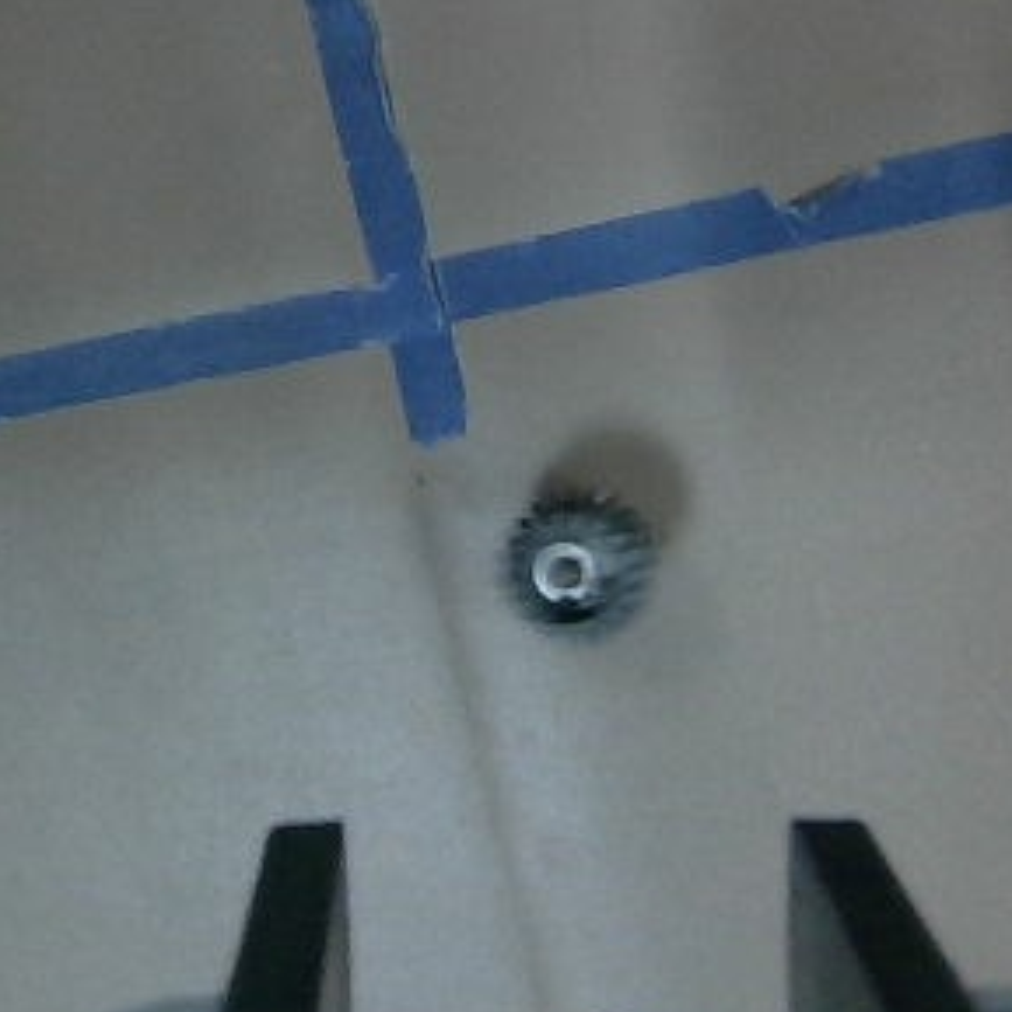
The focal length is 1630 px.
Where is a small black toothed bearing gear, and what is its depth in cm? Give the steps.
Location: (583, 548)
Edge pixels: (509, 560), (653, 560)
Span in pixels = 653 - 509 = 144 px
True span ≈ 2.2 cm
Depth = focal length * true span / span in pixels = 1630 * 2.2 / 144 = 24.9 cm
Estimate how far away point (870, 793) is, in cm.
24.8
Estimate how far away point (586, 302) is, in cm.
24.1
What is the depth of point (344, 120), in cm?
24.3
